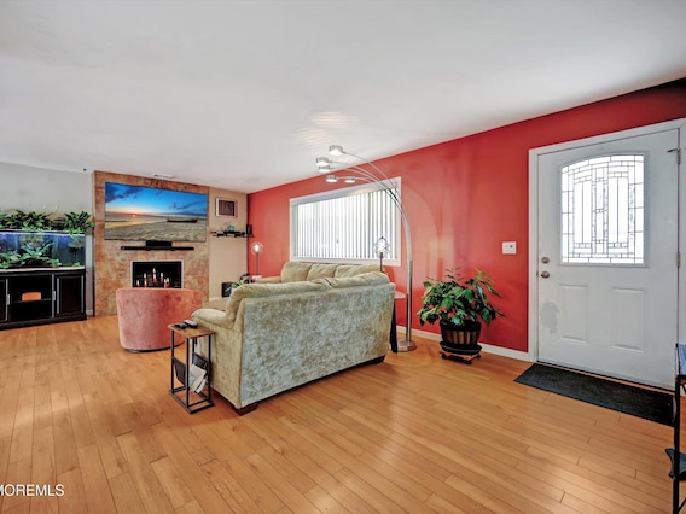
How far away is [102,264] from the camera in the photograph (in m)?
5.62

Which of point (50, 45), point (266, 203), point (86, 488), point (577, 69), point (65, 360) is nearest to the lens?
point (86, 488)

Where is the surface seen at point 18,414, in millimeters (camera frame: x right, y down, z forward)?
(-2362, 1145, 2220)

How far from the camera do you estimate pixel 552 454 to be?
196 cm

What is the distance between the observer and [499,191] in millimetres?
3695

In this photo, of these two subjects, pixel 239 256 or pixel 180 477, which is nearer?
pixel 180 477

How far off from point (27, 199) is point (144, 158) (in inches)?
89.5

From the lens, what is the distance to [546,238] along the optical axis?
339 cm

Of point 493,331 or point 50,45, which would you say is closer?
point 50,45

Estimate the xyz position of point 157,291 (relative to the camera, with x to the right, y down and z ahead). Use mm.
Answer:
(-2154, 398, 3605)

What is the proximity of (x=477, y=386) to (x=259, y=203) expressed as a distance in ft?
20.0

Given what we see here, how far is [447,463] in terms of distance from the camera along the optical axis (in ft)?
6.03

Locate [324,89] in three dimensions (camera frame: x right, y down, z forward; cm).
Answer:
(-17, -145, 277)

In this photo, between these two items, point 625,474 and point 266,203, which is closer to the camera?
point 625,474

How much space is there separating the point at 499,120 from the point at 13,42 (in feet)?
13.5

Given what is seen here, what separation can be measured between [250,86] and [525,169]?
291 cm

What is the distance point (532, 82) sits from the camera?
8.89 feet

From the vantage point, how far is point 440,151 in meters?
4.21

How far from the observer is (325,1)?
1.78 meters

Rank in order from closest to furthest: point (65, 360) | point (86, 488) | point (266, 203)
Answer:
point (86, 488)
point (65, 360)
point (266, 203)

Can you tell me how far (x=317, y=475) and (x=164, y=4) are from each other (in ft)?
8.97

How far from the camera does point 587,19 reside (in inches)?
78.6

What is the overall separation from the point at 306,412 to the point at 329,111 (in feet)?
9.04
